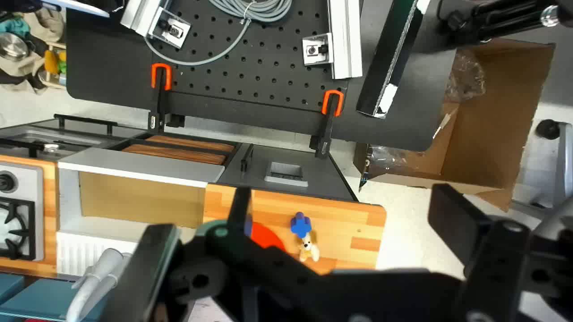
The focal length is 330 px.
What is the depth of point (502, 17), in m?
0.439
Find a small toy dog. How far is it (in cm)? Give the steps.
Location: (309, 248)
Endpoints: (309, 232), (309, 256)
Size in pixels = 256 − 232 = 24 px
Physical size ≈ 5.3 cm
Distance = focal length × physical size / size in pixels = 330 × 5.3 / 24 = 72.9 cm
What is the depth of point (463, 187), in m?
0.937
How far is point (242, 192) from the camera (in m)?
0.144
